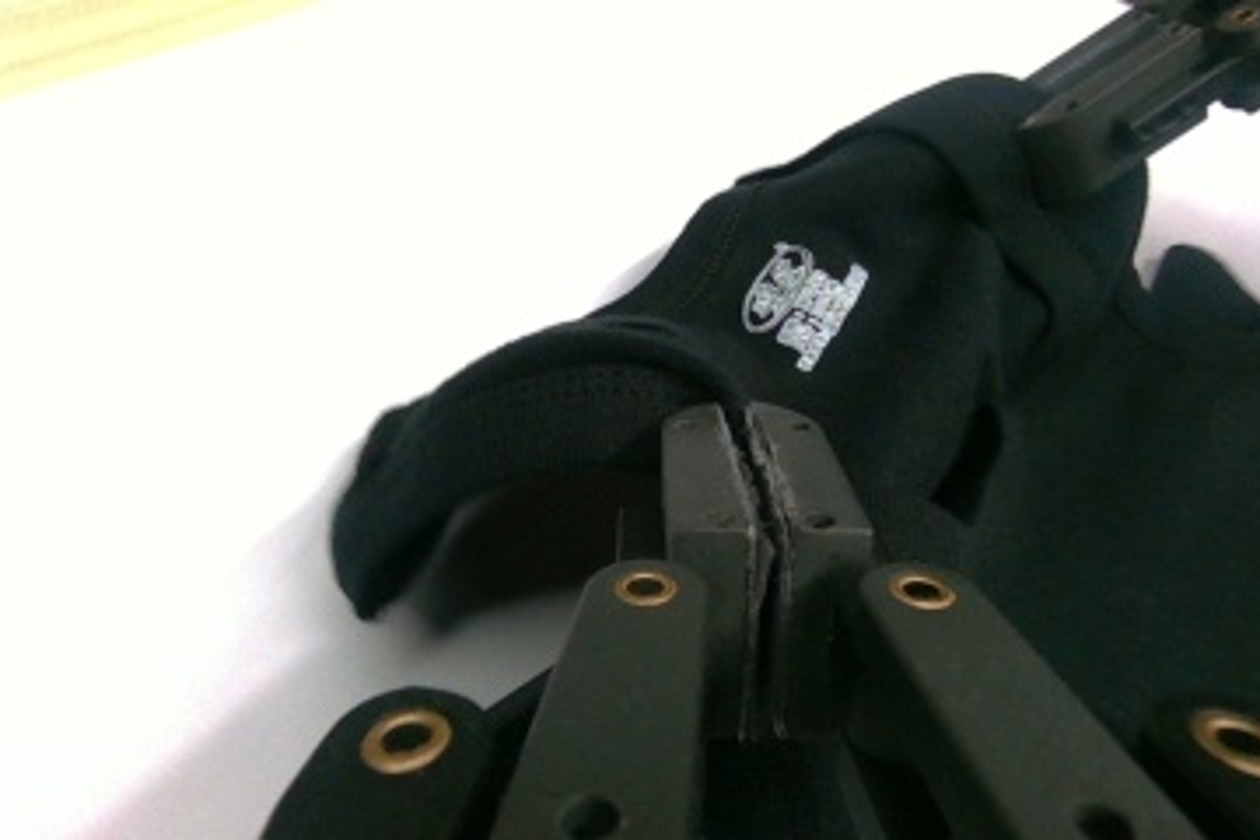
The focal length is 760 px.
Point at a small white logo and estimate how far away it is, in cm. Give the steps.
Pixel: (810, 302)
Opposite edges: (762, 272), (840, 325)
Apparent size = sqrt((840 - 762)^2 + (325 - 272)^2) = 94 px
True size ≈ 2.2 cm
Depth = focal length * true size / apparent size = 760 * 2.2 / 94 = 17.8 cm
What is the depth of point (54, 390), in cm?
17.8
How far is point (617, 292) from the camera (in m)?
0.23
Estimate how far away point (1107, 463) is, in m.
0.22
